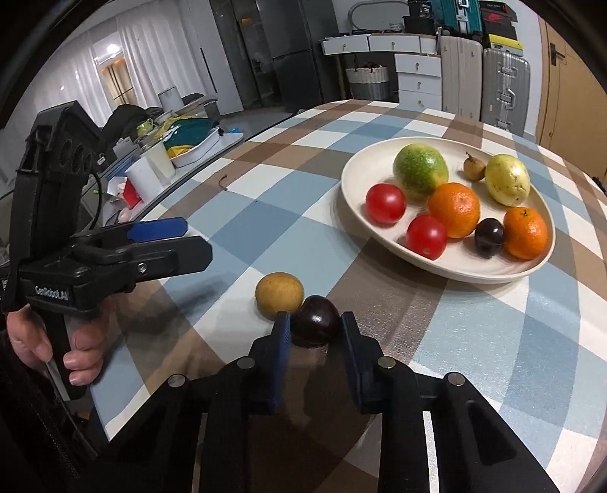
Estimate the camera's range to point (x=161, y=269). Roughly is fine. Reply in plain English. 0.10 metres, roughly.
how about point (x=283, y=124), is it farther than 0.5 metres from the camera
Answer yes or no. no
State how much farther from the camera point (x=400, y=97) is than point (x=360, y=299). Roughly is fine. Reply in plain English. 1.25 metres.
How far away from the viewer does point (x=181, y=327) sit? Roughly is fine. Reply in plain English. Roughly 0.15 metres from the viewpoint.
